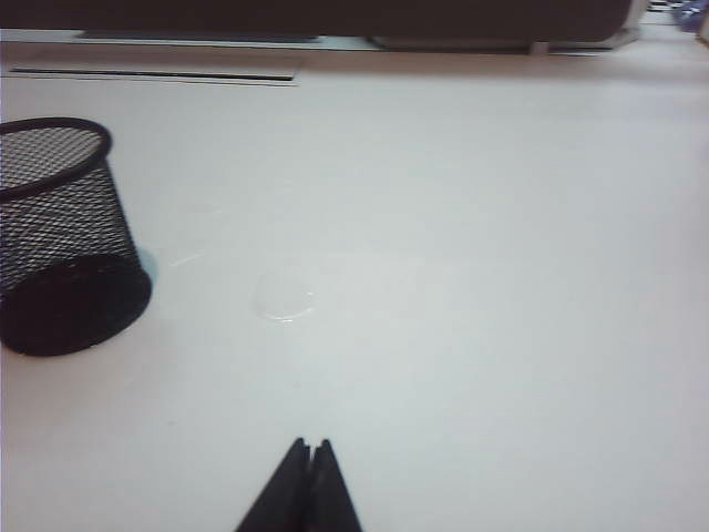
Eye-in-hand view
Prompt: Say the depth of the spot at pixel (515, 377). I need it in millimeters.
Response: approximately 260 mm

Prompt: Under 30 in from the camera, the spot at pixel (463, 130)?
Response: yes

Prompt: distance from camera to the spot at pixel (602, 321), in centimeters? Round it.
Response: approximately 29 cm

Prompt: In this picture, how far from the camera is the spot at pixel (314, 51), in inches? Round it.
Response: approximately 28 in

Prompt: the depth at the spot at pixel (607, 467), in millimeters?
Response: approximately 221 mm

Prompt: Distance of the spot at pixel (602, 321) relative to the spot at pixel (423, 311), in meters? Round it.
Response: approximately 0.10 m

